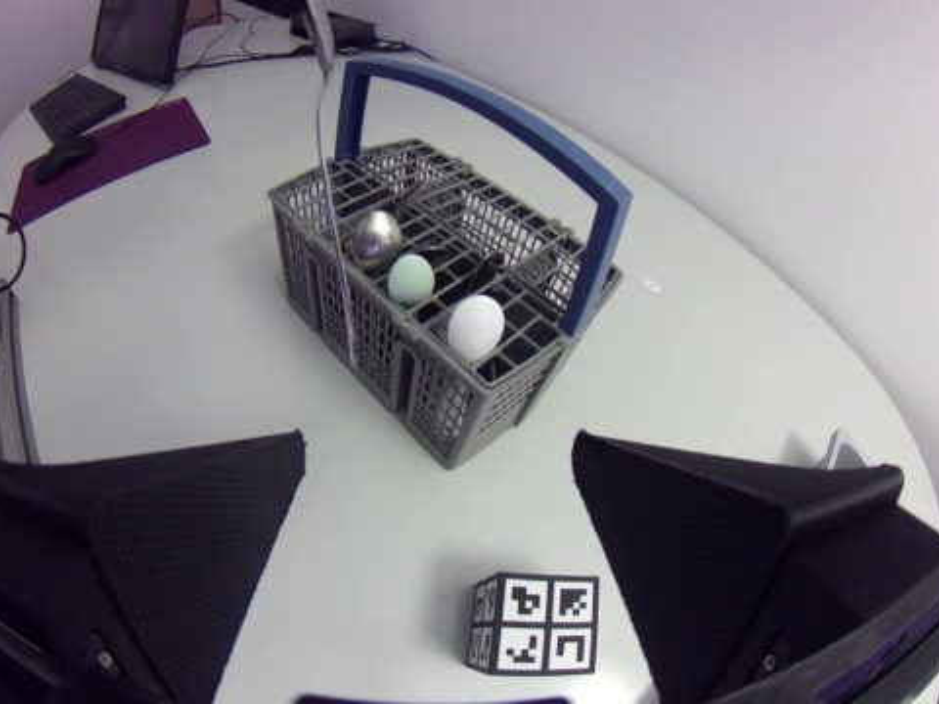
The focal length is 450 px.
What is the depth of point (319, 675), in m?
0.20
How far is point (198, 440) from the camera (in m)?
0.29
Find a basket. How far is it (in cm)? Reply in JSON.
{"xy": [421, 392], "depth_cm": 27.2}
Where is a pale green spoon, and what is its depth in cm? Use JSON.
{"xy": [413, 278], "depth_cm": 22.6}
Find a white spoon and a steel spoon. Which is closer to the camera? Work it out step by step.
White spoon: at (476, 325), depth ≈ 21.1 cm
Steel spoon: at (374, 237), depth ≈ 24.4 cm
Comparison: 21.1 < 24.4
Closer: white spoon
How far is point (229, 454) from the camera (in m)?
0.07
